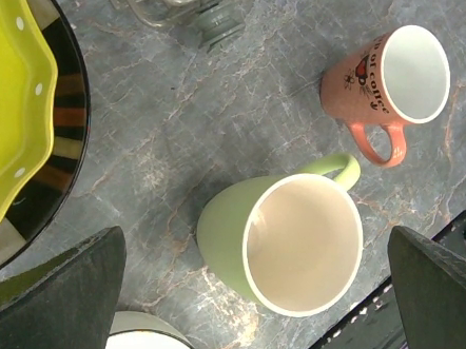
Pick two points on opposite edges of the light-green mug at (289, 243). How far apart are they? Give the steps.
Real size ≈ 8.2 cm
Edges: (270, 176), (311, 315)
Size in pixels = √((311 - 270)² + (315 - 176)²) = 145 px
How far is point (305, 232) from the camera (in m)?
0.310
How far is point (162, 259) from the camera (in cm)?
32.2
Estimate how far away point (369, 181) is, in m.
0.413
